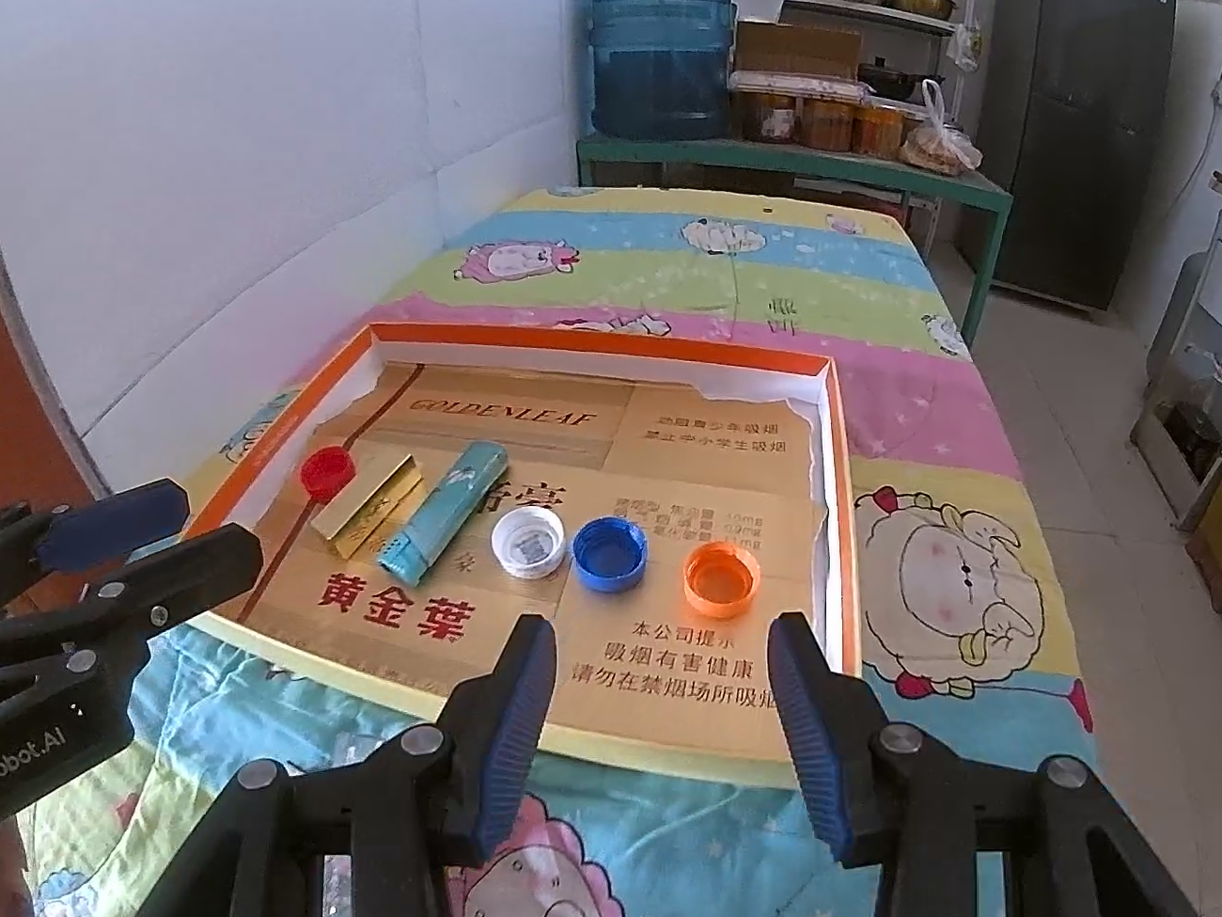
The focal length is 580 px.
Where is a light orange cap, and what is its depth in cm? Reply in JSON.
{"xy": [720, 578], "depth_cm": 23.5}
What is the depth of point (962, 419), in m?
0.332
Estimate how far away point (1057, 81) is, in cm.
120.1
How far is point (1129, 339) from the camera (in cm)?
163.7
